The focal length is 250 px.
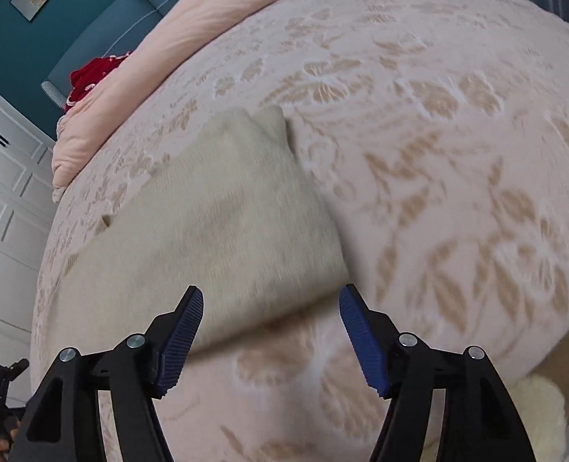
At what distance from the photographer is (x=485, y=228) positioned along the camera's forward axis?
12.9 cm

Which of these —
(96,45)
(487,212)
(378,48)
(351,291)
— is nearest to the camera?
(351,291)

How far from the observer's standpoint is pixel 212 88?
0.442 meters

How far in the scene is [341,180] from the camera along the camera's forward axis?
0.201m

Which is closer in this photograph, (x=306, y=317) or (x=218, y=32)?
(x=306, y=317)

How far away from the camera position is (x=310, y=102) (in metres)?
0.271

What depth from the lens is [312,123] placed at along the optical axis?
9.84 inches

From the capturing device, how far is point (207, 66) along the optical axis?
0.563 metres

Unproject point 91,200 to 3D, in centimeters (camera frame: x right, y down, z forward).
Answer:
(-50.2, -7.8, 52.3)

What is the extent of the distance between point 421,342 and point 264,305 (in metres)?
0.103

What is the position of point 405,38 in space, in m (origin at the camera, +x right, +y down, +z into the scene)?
(0.185, -0.282, 0.263)

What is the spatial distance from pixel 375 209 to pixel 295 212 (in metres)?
0.059

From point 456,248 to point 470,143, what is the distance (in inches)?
3.76

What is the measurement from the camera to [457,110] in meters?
0.176

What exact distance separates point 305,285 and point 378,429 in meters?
0.107

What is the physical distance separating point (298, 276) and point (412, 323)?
0.076 metres

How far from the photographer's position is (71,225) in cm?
54.3

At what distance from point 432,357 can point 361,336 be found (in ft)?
0.099

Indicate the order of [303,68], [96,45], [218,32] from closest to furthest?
[303,68]
[218,32]
[96,45]

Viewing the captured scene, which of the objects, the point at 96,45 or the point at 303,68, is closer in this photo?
the point at 303,68

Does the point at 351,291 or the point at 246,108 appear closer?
the point at 351,291

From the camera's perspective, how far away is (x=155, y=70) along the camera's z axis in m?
0.715

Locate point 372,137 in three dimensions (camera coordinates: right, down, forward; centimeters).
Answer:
(7.9, -8.3, 20.7)
